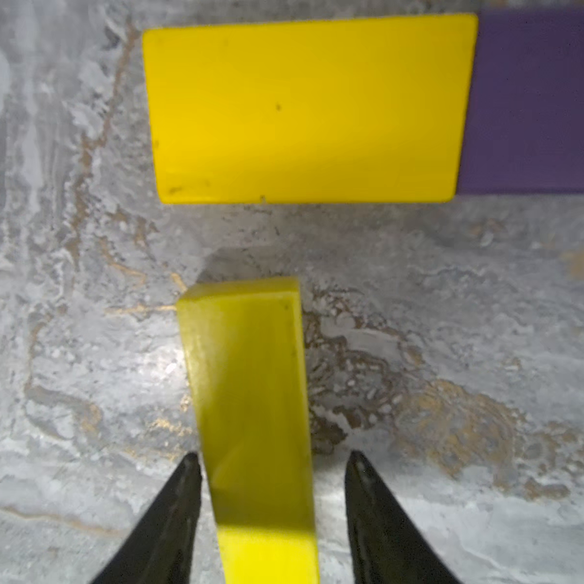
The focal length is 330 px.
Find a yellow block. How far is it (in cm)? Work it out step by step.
Position in the image: (298, 112)
Opposite edges: (150, 120), (466, 107)
Size in the image = √((466 − 150)² + (120 − 107)²) = 316 px
Real size ≈ 6.1 cm
Depth = focal length × real size ÷ size in the image = 330 × 6.1 ÷ 316 = 6.4 cm
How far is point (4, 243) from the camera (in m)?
0.09
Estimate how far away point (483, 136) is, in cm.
6.2
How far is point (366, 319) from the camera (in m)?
0.09
